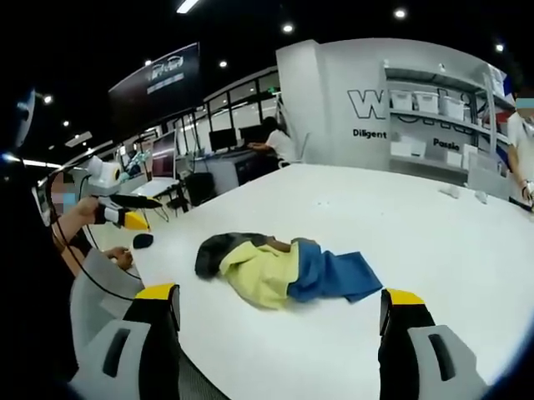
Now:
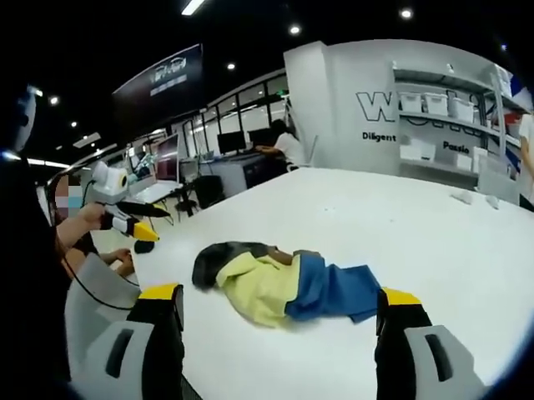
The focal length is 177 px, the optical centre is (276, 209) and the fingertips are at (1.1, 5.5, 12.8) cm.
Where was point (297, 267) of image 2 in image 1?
[296, 253]
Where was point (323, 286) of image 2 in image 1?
[320, 270]
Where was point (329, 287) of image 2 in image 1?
[326, 270]
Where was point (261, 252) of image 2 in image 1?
[260, 242]
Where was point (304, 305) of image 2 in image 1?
[304, 286]
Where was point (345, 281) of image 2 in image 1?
[339, 266]
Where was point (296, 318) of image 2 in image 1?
[297, 299]
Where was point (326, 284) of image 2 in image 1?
[323, 268]
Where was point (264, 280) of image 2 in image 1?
[265, 266]
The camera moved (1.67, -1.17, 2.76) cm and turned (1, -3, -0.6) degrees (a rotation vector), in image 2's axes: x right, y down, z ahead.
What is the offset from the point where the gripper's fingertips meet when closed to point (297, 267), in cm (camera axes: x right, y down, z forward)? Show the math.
Match in image 1: (296, 253)
Lens distortion: too large to triangulate
Depth by eye ~ 28.1 cm
Right of the camera ~ 3.4 cm
Down from the camera ~ 9.6 cm
From the fingertips = (right, down, depth) - fingertips = (3.4, 9.6, 28.1) - (1.1, 5.5, 12.8) = (2.3, 4.1, 15.3) cm
If I closed now, would that point be between the fingertips? no
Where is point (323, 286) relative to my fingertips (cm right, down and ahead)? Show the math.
Match in image 1: (320, 270)
Lens distortion: too large to triangulate
Depth by eye ~ 26.1 cm
Right of the camera ~ 7.6 cm
Down from the camera ~ 12.5 cm
From the fingertips = (right, down, depth) - fingertips = (7.6, 12.5, 26.1) - (1.1, 5.5, 12.8) = (6.5, 7.0, 13.3) cm
If I closed now, would that point be between the fingertips? no
